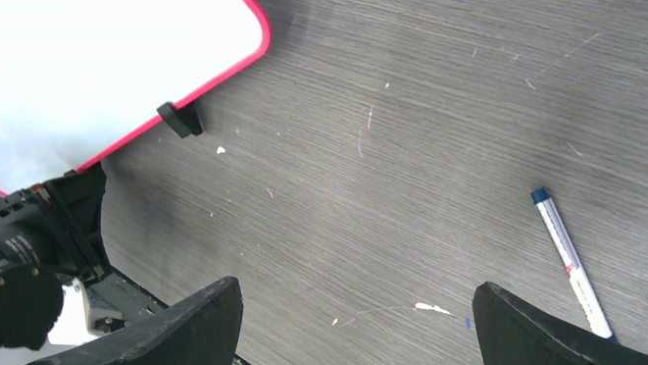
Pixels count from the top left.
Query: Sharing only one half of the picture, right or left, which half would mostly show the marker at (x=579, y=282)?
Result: right
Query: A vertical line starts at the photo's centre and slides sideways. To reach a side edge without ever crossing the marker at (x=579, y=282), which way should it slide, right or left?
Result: left
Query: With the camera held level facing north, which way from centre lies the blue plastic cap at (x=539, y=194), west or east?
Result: east
